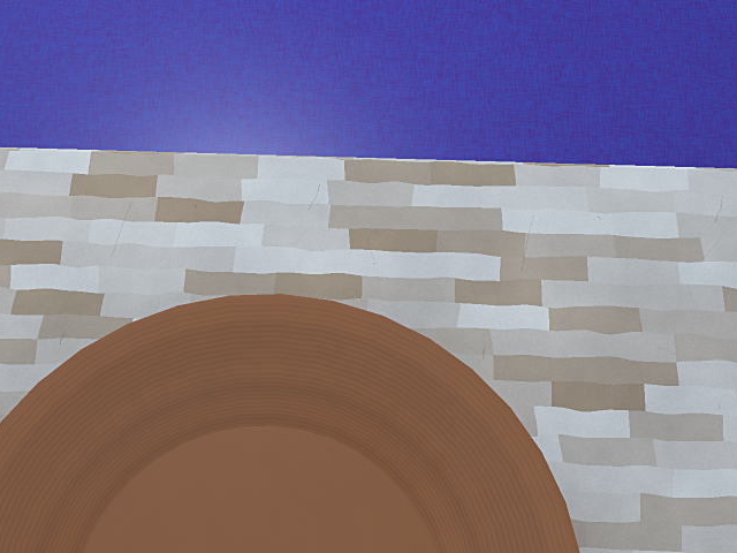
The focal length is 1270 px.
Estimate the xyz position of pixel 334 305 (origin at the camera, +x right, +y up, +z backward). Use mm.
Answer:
(-14, -12, -513)

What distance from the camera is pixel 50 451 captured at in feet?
1.62

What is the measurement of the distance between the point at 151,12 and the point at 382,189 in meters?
1.09

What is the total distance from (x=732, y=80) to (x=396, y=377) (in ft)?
3.73

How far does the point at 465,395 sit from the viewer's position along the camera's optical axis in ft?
1.63

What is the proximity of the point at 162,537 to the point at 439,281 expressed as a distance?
15.4 cm

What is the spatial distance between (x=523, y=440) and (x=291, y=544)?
0.10 meters

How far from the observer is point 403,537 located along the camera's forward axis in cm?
48.7

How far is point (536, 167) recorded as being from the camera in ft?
1.83

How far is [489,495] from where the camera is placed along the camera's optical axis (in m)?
0.48

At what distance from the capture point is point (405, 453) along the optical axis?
49.7cm

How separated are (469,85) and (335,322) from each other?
3.437 feet

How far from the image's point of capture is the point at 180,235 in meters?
0.55

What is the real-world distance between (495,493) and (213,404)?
0.12m

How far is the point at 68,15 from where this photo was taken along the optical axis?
1.57 m

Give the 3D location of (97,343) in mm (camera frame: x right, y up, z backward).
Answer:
(-108, -27, -506)

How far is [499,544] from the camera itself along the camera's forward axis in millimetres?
478

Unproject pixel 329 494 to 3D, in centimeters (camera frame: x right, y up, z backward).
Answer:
(-1.5, -8.5, -49.4)
